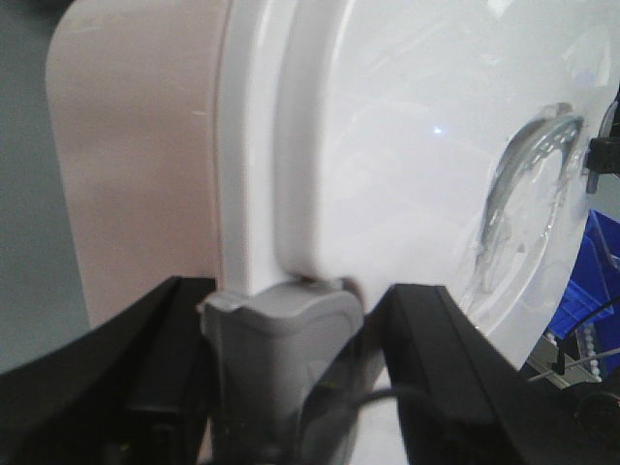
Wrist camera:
Which one is closer up, the surface at [568, 246] or the surface at [332, 273]? Use a full sentence.
Looking at the surface at [568, 246] and the surface at [332, 273], what sits nearer the lens is the surface at [332, 273].
Which one is closer up, the surface at [109, 232] or the surface at [128, 78]? Use a full sentence.
Looking at the surface at [109, 232] and the surface at [128, 78], what sits nearer the lens is the surface at [128, 78].
Which one is closer up, the surface at [390, 294] or the surface at [479, 75]? Use a full sentence.
Looking at the surface at [390, 294] and the surface at [479, 75], what sits nearer the lens is the surface at [390, 294].
What's the range from the camera to the surface at [415, 178]? Use a full sentence.
The camera sees the surface at [415, 178] at a depth of 120 millimetres.
